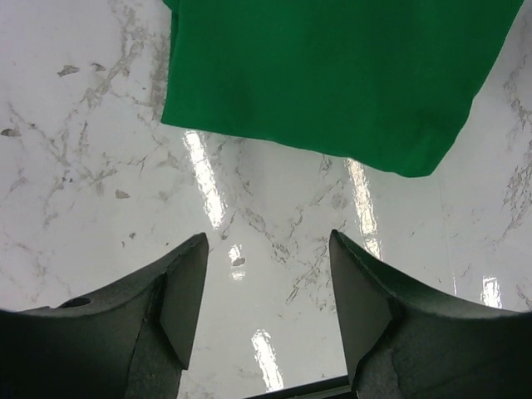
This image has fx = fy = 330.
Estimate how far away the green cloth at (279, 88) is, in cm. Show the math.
Physical size ≈ 19.9 cm
Edge pixels: (168, 88), (479, 88)
Size in the image = 479 - 168 = 311 px
Distance from the camera = focal length × physical size / size in the image = 330 × 19.9 / 311 = 21.1 cm
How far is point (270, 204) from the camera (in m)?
0.251
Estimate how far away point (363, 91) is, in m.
0.205
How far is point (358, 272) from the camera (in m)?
0.105
